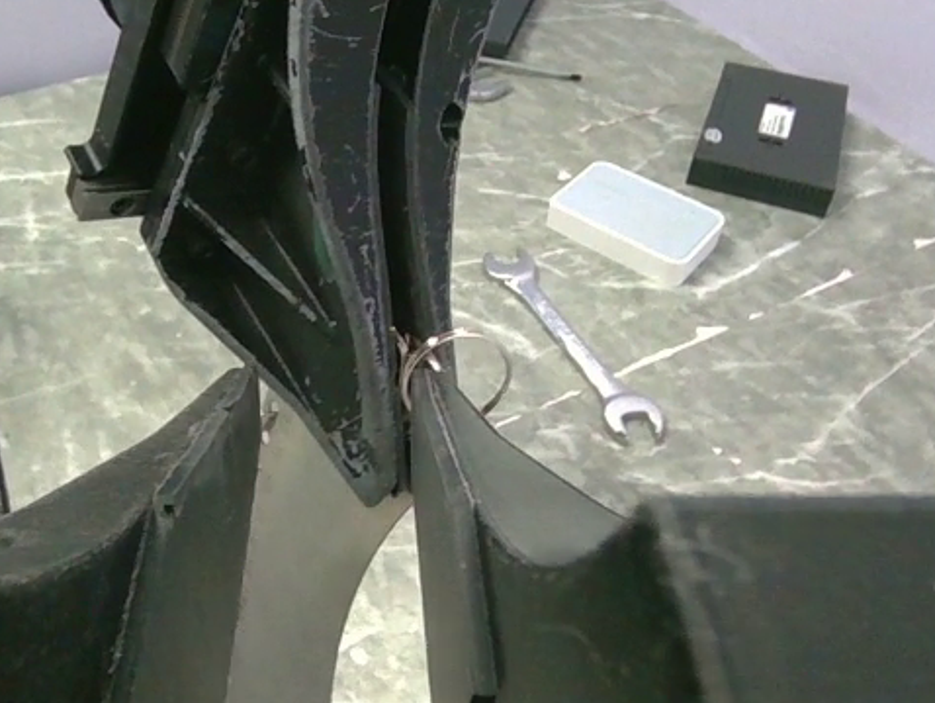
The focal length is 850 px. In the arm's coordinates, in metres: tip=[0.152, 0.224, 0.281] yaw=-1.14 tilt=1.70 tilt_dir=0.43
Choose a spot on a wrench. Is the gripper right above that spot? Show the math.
Wrench: pixel (626, 410)
Where the gripper would land: below the picture
Gap right in the picture ≈ 0.146 m
Gap up in the picture ≈ 0.213 m
Picture right, in the arm's axes = (cos(yaw), sin(yaw)) = (cos(-1.14), sin(-1.14)) = (0.418, -0.909)
Picture up, in the arm's axes = (-sin(yaw), cos(yaw)) = (0.909, 0.418)
Move = gap right * picture right + gap up * picture up = 0.146 * (0.418, -0.909) + 0.213 * (0.909, 0.418) = (0.255, -0.044) m
Target = tip + move = (0.152, 0.224) + (0.255, -0.044) = (0.407, 0.180) m
Length of the move = sqrt(0.255^2 + (-0.044)^2) = 0.259 m
Lined up (within 0.02 m)? 0.259 >= 0.02, so no
